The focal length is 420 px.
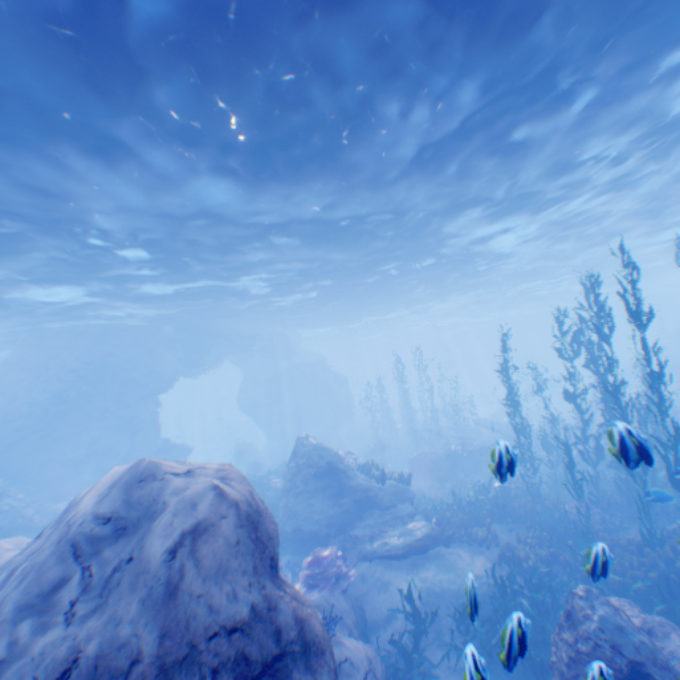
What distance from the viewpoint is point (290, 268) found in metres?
21.9

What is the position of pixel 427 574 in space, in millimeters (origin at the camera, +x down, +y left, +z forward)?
(6438, -2448, 11651)

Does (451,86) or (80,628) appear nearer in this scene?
(80,628)

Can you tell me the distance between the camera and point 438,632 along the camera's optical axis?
10109 mm

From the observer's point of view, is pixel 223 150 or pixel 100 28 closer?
pixel 100 28

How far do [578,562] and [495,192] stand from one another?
42.7ft

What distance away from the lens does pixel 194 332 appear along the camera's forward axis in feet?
101

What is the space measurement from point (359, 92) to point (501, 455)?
329 inches

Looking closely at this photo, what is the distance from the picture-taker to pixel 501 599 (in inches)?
400

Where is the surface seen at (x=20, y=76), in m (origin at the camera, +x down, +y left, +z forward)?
(-4.73, 5.67, 7.95)

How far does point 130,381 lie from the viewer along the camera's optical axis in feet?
93.8

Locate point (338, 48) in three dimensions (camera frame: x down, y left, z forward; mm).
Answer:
(-5702, -1, 8185)

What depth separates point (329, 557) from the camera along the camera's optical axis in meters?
11.0

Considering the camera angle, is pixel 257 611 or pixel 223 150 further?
pixel 223 150

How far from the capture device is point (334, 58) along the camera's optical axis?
8.44m

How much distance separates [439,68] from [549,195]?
1085cm

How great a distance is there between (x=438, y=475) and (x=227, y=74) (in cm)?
1971

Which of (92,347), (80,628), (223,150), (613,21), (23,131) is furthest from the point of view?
(92,347)

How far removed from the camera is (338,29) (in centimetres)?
776

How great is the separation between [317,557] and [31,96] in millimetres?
11614

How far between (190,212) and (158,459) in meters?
9.78

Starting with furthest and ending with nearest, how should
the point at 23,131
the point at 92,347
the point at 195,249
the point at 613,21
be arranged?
the point at 92,347 → the point at 195,249 → the point at 23,131 → the point at 613,21

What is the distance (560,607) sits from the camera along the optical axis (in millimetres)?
10353
